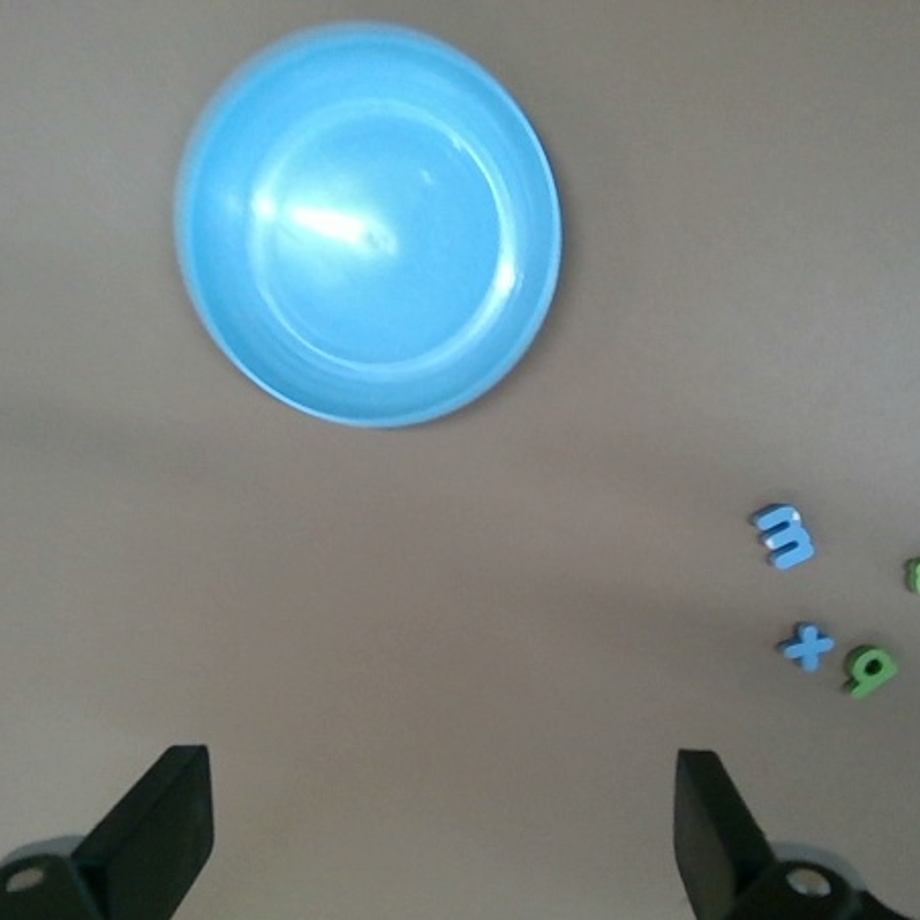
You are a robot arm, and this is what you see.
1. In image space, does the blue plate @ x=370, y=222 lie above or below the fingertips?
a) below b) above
b) above
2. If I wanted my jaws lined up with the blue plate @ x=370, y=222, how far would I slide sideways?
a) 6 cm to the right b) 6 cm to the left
b) 6 cm to the left
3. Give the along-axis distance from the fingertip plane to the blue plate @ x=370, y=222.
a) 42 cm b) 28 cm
b) 28 cm
